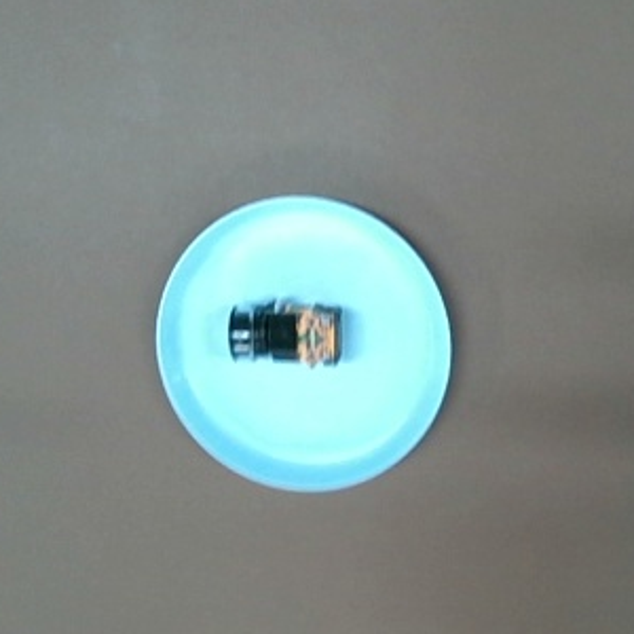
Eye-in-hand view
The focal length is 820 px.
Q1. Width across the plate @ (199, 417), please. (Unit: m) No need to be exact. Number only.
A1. 0.19

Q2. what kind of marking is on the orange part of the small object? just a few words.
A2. a busy pattern with pale markings

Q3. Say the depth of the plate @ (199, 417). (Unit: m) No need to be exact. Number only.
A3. 0.53

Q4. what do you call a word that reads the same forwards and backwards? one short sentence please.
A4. it's called a palindrome.

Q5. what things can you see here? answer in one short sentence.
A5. there's a round pale blue plate with a small black and orange object on it, on a grey-brown surface.

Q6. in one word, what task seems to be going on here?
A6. unclear

